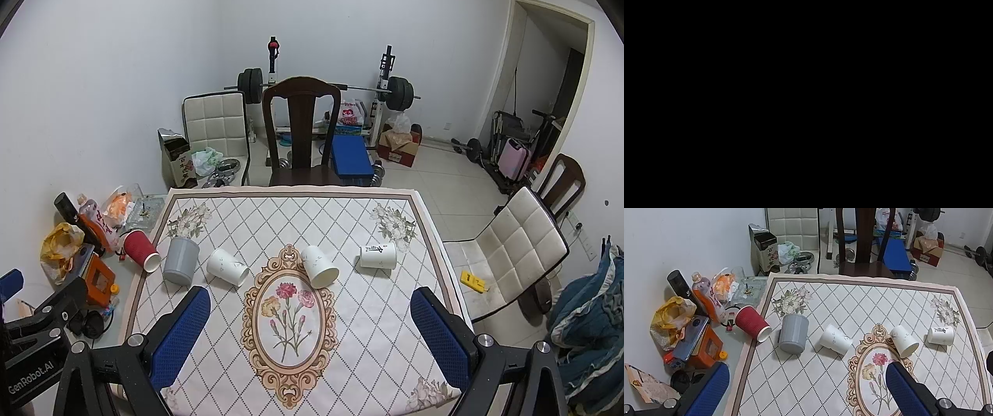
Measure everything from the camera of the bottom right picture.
- the grey cup located at [794, 333] measured width: 3 inches
- width of the red paper cup located at [752, 324] in scene: 3 inches
- the red paper cup located at [752, 324] longest visible dimension: 5 inches
- the grey cup located at [794, 333] size along longest axis: 5 inches
